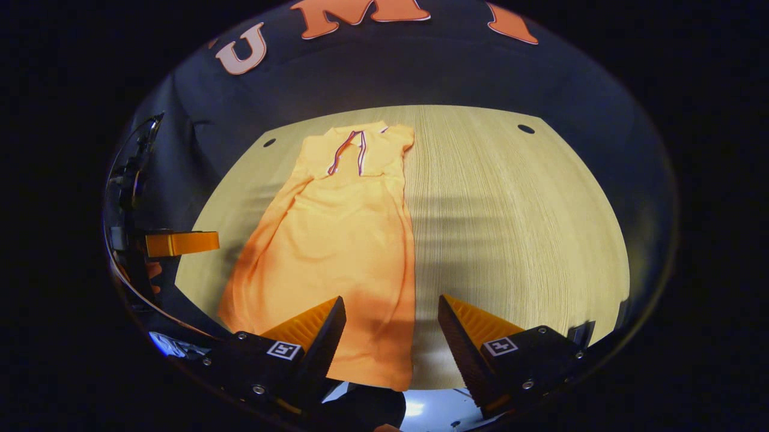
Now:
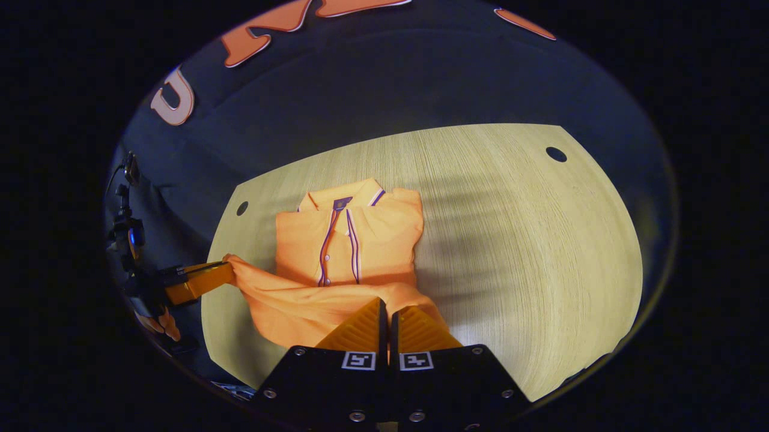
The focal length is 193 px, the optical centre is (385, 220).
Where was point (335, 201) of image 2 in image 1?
[351, 135]
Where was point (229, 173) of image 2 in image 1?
[263, 120]
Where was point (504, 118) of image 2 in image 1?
[488, 104]
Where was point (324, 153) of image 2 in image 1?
[347, 113]
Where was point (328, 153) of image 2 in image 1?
[350, 113]
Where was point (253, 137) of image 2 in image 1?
[296, 92]
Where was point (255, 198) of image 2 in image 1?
[281, 138]
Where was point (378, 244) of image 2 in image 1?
[378, 150]
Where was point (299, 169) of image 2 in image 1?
[325, 121]
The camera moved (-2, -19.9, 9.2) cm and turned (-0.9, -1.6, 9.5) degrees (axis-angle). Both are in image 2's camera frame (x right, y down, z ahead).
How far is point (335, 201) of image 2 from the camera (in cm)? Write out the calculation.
In image 1: (351, 135)
Lens distortion: too large to triangulate
Depth by eye ≈ 35.1 cm
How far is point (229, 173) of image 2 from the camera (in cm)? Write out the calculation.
In image 1: (263, 120)
Lens distortion: too large to triangulate
Depth by eye ≈ 49.7 cm
